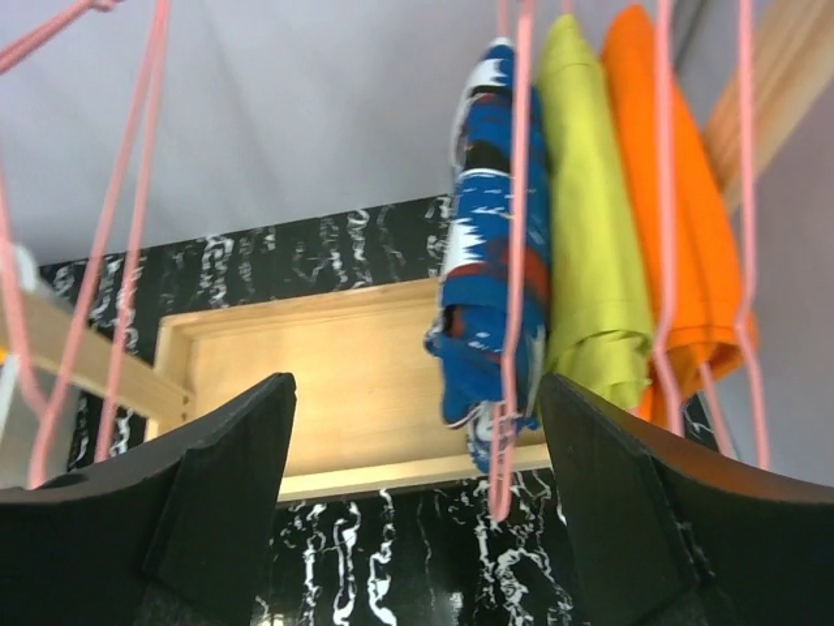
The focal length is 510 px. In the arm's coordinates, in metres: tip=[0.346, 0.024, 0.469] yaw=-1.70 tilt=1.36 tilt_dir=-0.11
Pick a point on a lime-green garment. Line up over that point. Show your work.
Lime-green garment: pixel (601, 313)
Going straight down, the gripper lands at: (465, 533)
Error right in the picture: about 0.083 m
Error up in the picture: about 0.069 m
Picture right, in the arm's axes = (cos(yaw), sin(yaw)) = (cos(-1.70), sin(-1.70)) = (-0.129, -0.992)
Picture up, in the arm's axes = (-sin(yaw), cos(yaw)) = (0.992, -0.129)
Move = error right * picture right + error up * picture up = 0.083 * (-0.129, -0.992) + 0.069 * (0.992, -0.129) = (0.058, -0.091) m
Target = tip + move = (0.346, 0.024) + (0.058, -0.091) = (0.404, -0.067) m
Distance to move = sqrt(0.058^2 + (-0.091)^2) = 0.108 m
Lined up before moving (within 0.02 m)? 0.108 >= 0.02, so no
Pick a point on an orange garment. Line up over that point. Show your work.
Orange garment: pixel (701, 335)
Going straight down, the gripper lands at: (465, 533)
Error right in the picture: about 0.137 m
Error up in the picture: about 0.062 m
Picture right, in the arm's axes = (cos(yaw), sin(yaw)) = (cos(-1.70), sin(-1.70)) = (-0.129, -0.992)
Picture up, in the arm's axes = (-sin(yaw), cos(yaw)) = (0.992, -0.129)
Move = error right * picture right + error up * picture up = 0.137 * (-0.129, -0.992) + 0.062 * (0.992, -0.129) = (0.044, -0.144) m
Target = tip + move = (0.346, 0.024) + (0.044, -0.144) = (0.390, -0.120) m
Distance to move = sqrt(0.044^2 + (-0.144)^2) = 0.151 m
Lined up before moving (within 0.02 m)? 0.151 >= 0.02, so no
